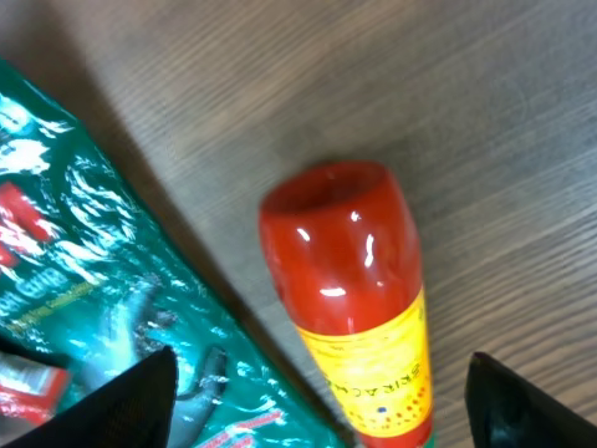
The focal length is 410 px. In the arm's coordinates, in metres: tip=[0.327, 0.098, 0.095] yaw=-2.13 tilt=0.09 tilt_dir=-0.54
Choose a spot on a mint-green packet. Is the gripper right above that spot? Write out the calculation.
Mint-green packet: at (57, 271)
Going straight down, the gripper lands at: (321, 274)
Offset right in the image ≈ -0.127 m
Offset up in the image ≈ -0.023 m
Image right, in the arm's axes = (cos(yaw), sin(yaw)) = (cos(-2.13), sin(-2.13)) = (-0.531, -0.848)
Image up, in the arm's axes = (-sin(yaw), cos(yaw)) = (0.848, -0.531)
Move = offset right × image right + offset up × image up = -0.127 × (-0.531, -0.848) + (-0.023) × (0.848, -0.531) = (0.048, 0.120) m
Goal = tip + move = (0.327, 0.098) + (0.048, 0.120) = (0.375, 0.218) m
Distance to move = √(0.048² + 0.120²) = 0.129 m
Lined up (within 0.02 m)? 0.129 ≥ 0.02, so no
